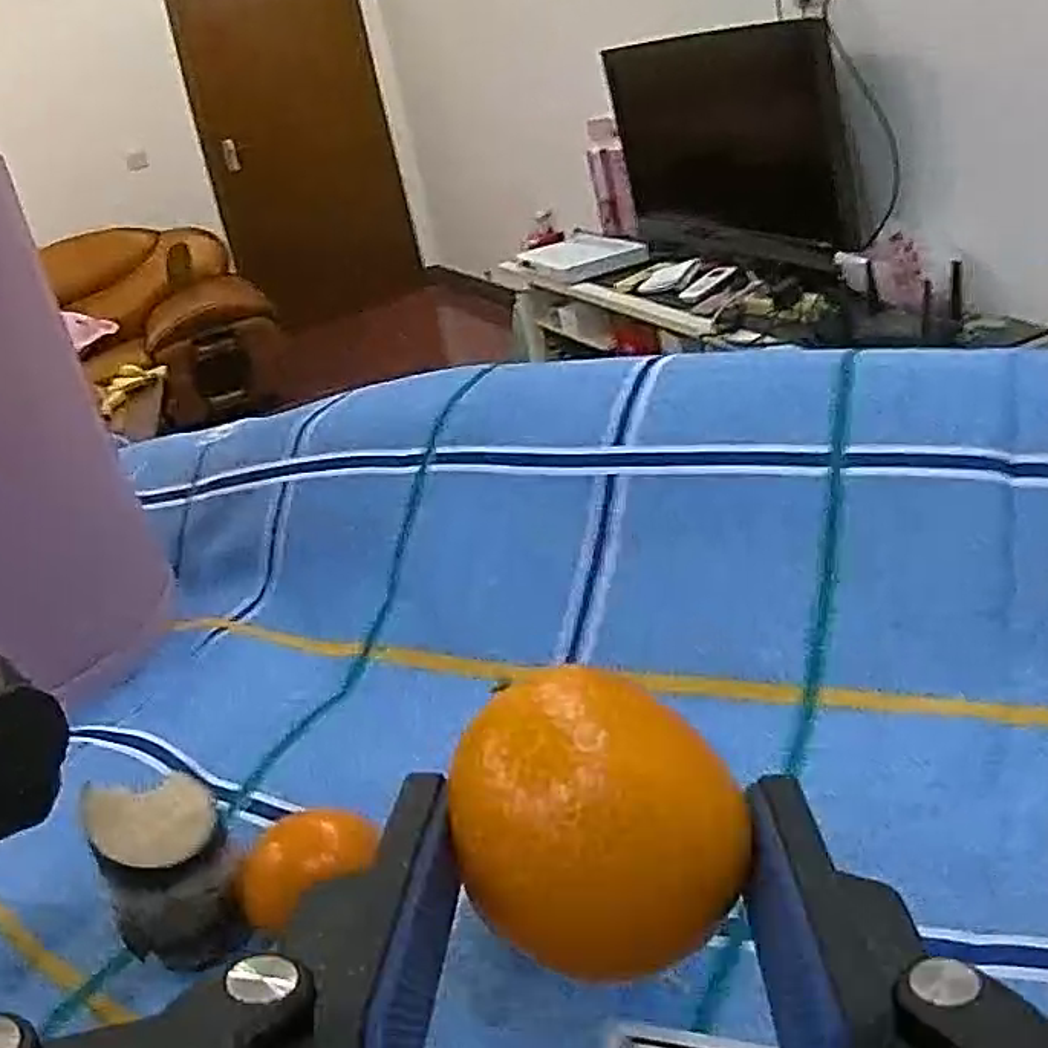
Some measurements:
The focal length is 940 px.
Of the small fruit located at <306, 848> and the orange located at <603, 828>, the one nearer the lens is the orange.
The span of the orange located at <603, 828> from edge to edge is 39 mm.
The dark TV located at <739, 158> is at a depth of 1756 mm.
The distance from the small fruit located at <306, 848> to the dark TV located at <739, 158> is 1814 mm.
